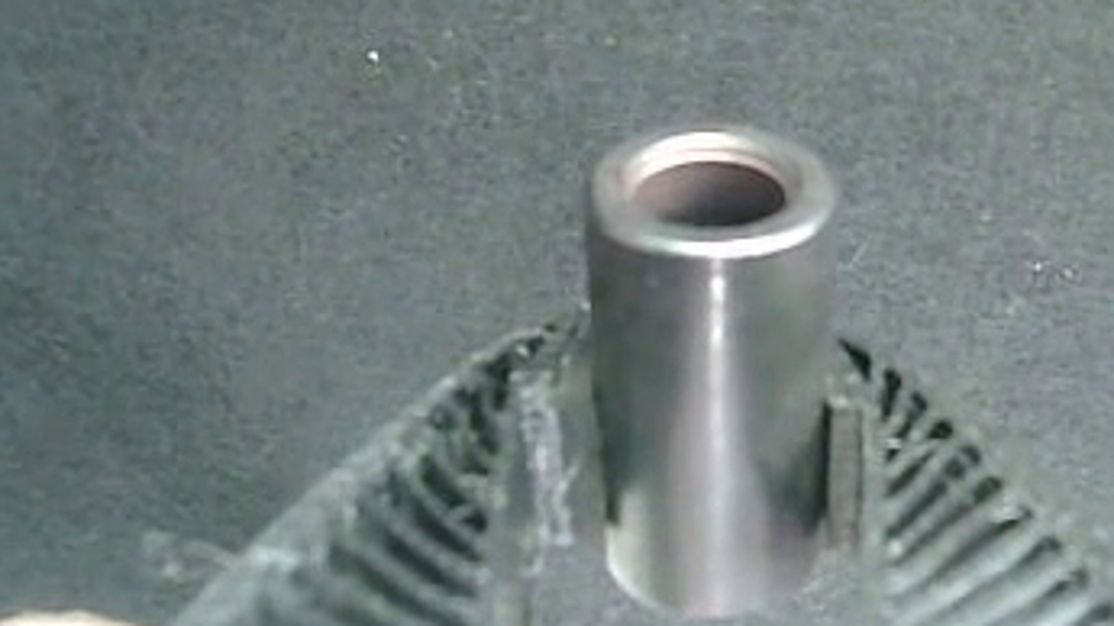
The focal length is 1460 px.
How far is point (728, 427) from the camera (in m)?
0.118
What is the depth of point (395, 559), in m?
0.098
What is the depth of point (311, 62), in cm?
21.7
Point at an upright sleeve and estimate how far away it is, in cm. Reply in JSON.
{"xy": [718, 304], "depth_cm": 11.3}
